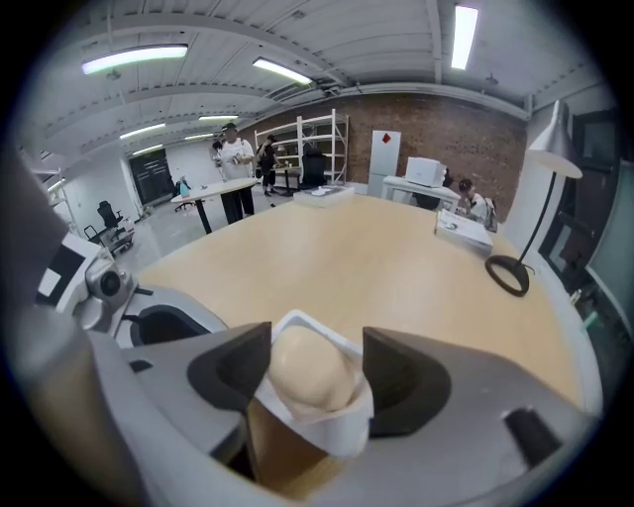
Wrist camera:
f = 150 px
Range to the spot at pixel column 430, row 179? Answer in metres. 1.146 metres
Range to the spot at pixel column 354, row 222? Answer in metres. 0.461 metres
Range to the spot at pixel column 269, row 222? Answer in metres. 0.467 metres
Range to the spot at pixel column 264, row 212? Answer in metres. 0.552 metres
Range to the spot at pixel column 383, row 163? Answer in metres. 2.475 metres
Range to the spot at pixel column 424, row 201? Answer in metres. 2.209 metres
